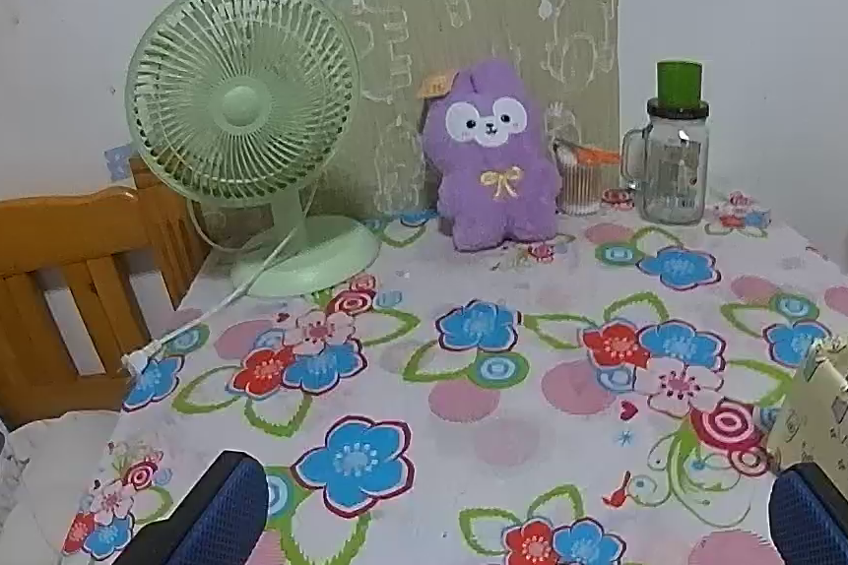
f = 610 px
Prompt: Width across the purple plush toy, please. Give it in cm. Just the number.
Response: 12.0

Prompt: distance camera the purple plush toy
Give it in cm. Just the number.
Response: 65.7

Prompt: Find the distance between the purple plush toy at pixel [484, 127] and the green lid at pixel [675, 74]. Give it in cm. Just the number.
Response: 22.1

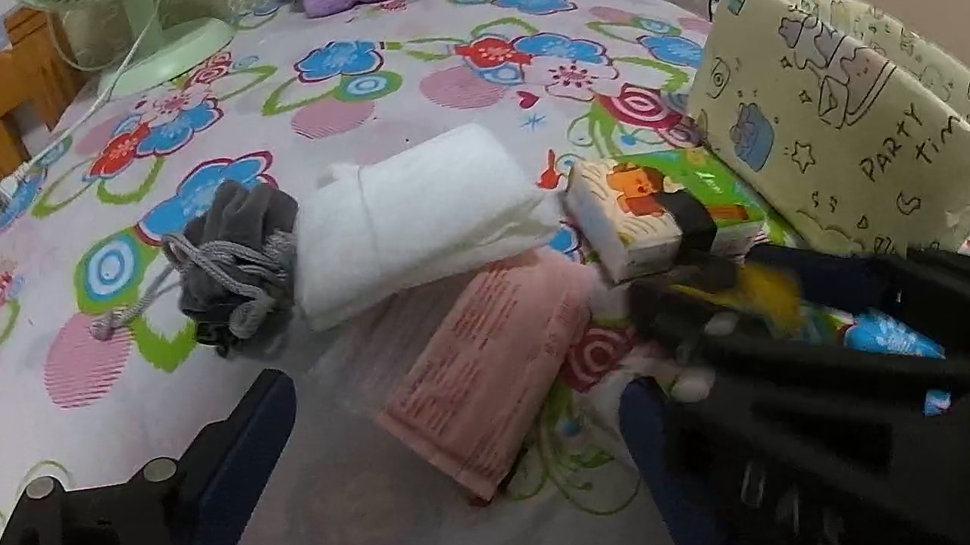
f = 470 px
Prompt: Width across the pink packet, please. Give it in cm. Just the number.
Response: 3.9

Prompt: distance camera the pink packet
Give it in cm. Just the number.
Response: 12.9

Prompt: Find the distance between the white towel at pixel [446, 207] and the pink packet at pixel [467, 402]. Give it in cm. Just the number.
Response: 6.2

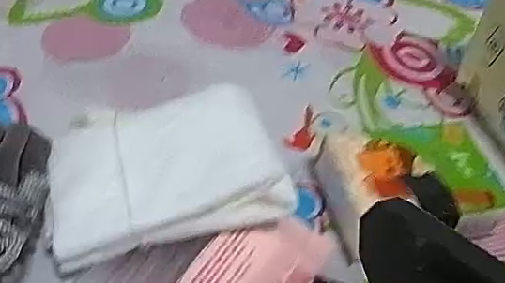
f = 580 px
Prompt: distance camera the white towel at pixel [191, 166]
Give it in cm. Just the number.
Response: 20.6

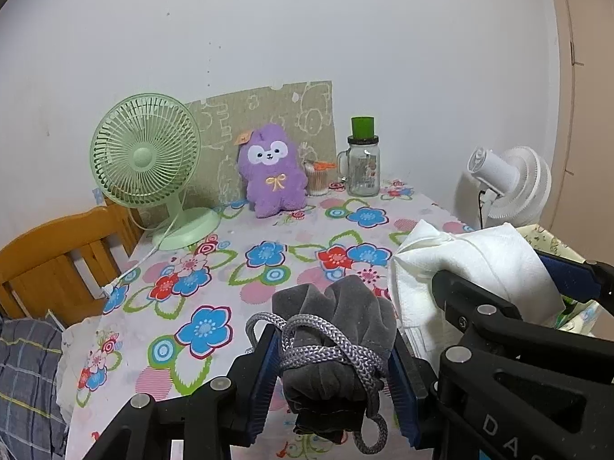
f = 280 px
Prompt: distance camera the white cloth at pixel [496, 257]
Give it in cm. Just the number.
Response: 11.7

